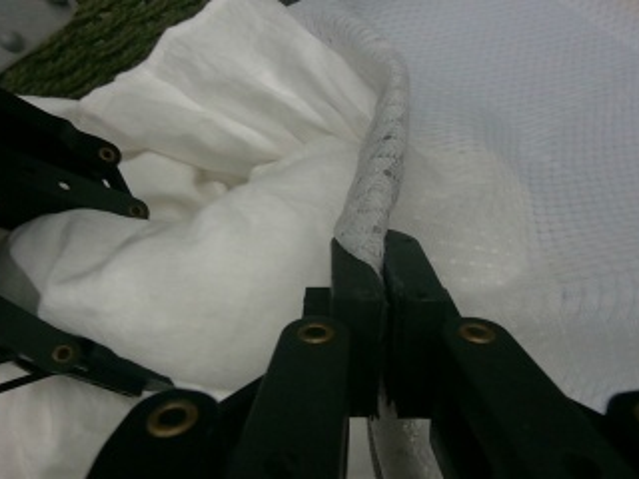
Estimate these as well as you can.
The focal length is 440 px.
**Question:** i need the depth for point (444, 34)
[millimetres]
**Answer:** 304 mm

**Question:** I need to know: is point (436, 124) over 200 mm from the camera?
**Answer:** Yes

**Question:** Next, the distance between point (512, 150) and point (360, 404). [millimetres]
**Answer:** 235 mm

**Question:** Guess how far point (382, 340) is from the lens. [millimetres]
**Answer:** 82 mm

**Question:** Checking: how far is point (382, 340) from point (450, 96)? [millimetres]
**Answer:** 243 mm

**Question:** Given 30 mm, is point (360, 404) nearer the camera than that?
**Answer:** No

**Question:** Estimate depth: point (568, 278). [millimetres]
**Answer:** 234 mm

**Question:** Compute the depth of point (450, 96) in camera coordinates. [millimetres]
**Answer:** 284 mm

